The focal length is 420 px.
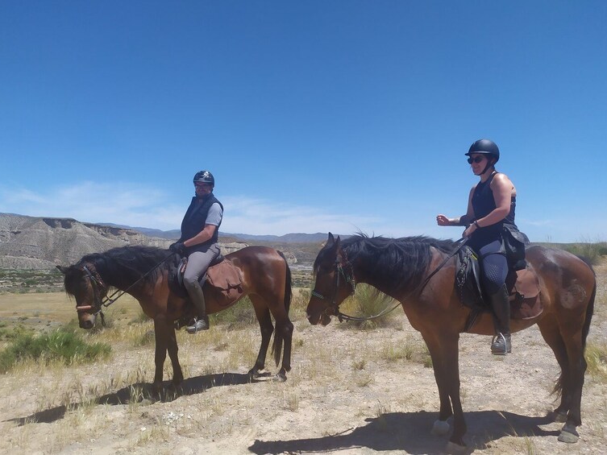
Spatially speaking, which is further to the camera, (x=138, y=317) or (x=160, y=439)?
(x=138, y=317)

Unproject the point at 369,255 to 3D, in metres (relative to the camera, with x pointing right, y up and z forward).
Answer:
(0.68, -0.29, 4.32)

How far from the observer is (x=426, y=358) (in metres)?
6.95

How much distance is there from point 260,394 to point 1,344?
1087cm

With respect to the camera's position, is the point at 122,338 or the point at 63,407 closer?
the point at 63,407

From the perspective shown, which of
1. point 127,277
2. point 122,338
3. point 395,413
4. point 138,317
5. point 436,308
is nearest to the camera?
point 436,308

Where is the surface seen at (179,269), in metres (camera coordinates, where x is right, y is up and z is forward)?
(-1.79, -0.61, 6.05)

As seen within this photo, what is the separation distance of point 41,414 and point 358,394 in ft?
13.4

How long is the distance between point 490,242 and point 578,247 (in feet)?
65.4

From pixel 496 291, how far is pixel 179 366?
4413 millimetres

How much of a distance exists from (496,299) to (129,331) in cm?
938

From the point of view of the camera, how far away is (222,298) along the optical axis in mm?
6291

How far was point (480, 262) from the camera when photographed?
13.6 feet

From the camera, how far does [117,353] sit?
897 centimetres

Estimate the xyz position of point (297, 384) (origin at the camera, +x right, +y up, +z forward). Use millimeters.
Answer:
(-83, -2299, 6155)

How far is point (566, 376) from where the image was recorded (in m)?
4.65

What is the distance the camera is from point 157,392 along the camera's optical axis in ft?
19.2

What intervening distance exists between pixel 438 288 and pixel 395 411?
1.84 metres

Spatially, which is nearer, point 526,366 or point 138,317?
point 526,366

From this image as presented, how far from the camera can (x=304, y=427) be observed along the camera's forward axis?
15.3 feet

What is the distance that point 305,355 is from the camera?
7.97 metres

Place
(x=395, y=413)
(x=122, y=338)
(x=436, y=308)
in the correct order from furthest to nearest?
(x=122, y=338), (x=395, y=413), (x=436, y=308)

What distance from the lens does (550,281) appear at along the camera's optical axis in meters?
4.46
